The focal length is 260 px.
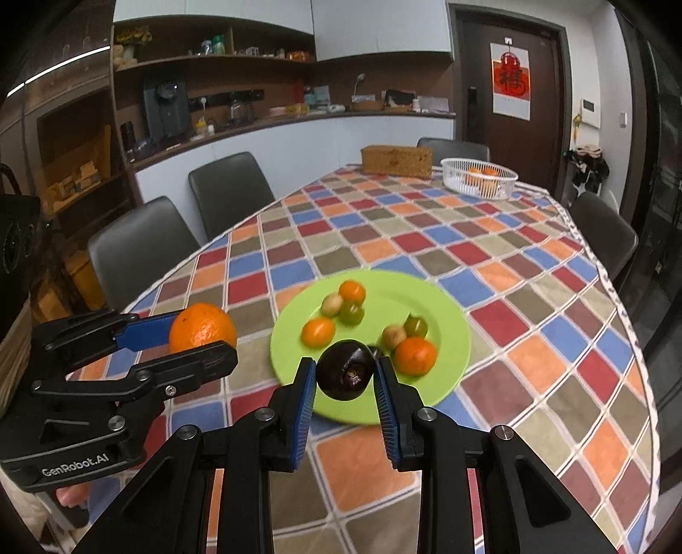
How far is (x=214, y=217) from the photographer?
95.3cm

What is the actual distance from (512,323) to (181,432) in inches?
13.98

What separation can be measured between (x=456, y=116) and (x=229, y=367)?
2.177 m

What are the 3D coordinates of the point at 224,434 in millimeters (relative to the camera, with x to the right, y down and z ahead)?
(-38, 44, 68)

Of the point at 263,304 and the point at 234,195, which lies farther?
the point at 234,195

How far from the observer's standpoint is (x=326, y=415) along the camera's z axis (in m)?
0.208

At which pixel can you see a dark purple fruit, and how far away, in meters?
(345, 370), 0.111 meters

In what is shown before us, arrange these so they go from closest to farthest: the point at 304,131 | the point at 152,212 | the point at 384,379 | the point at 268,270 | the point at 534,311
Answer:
the point at 384,379, the point at 534,311, the point at 268,270, the point at 152,212, the point at 304,131

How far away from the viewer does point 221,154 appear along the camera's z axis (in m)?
0.984

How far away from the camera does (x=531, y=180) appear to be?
1705 millimetres

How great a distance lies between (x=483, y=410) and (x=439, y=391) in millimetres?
55

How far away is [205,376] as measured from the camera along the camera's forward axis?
105 millimetres

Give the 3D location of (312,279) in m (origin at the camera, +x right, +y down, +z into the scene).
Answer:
(-0.050, -0.022, 0.399)

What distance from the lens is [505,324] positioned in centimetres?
29.2

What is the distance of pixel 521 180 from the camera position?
1760 mm

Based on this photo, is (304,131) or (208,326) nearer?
(208,326)

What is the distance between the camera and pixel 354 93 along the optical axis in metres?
1.736

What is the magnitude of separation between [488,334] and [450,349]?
2.83 inches
